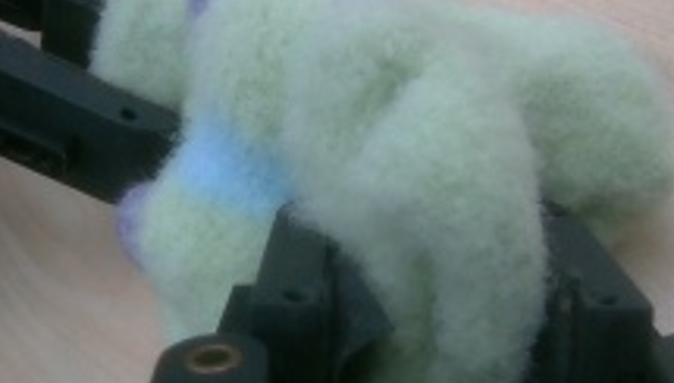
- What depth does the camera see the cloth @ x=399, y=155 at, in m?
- 0.073 m
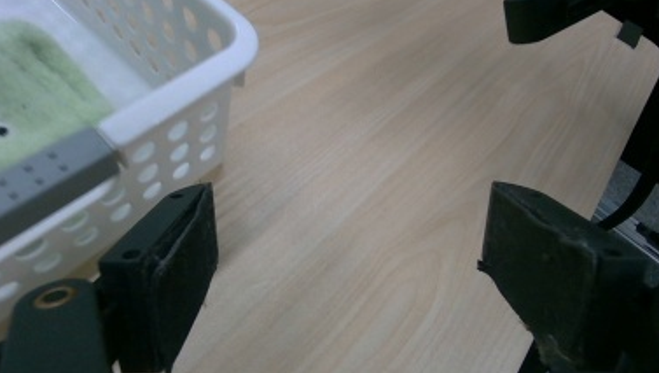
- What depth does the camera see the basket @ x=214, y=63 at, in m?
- 0.122 m
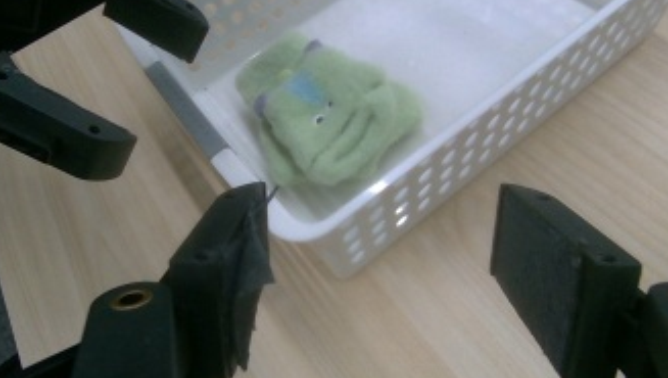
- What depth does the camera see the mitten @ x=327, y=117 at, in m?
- 0.250 m
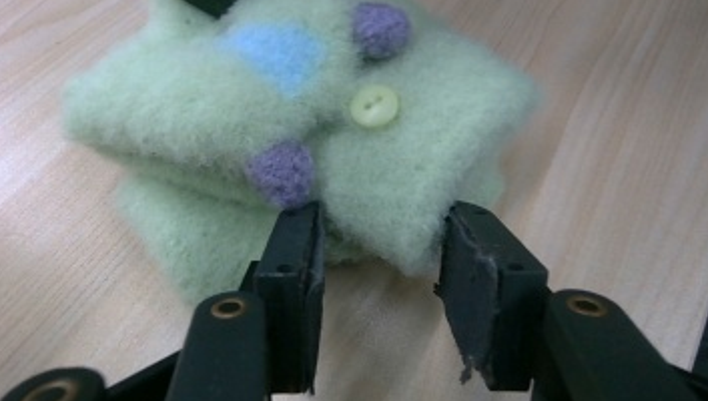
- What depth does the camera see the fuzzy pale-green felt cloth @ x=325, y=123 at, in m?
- 0.093 m
